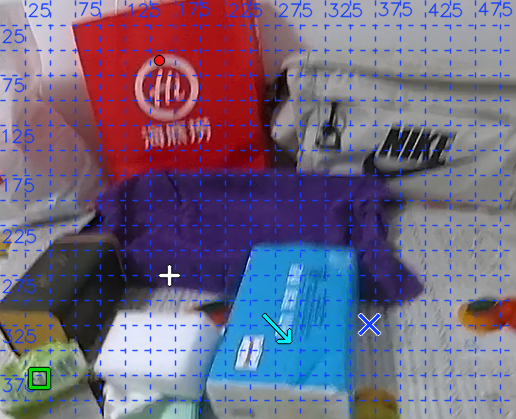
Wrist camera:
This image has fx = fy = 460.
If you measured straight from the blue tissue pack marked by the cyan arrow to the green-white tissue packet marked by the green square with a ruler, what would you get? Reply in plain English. Measured point to point, the blue tissue pack marked by the cyan arrow and the green-white tissue packet marked by the green square are 172 millimetres apart.
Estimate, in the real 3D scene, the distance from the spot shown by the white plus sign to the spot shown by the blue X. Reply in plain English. The 3D distance between the spot shown by the white plus sign and the spot shown by the blue X comes to 197 millimetres.
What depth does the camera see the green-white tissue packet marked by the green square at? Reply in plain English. The picture puts the green-white tissue packet marked by the green square at a depth of 271 millimetres.
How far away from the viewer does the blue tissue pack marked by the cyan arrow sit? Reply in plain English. The blue tissue pack marked by the cyan arrow is at a depth of 282 millimetres.
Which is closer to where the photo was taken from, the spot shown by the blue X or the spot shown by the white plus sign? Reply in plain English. When the spot shown by the blue X and the spot shown by the white plus sign are compared by distance to the camera, the closer is the spot shown by the blue X.
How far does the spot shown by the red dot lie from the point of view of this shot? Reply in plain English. In this image, the depth of the spot shown by the red dot is roughly 570 millimetres.
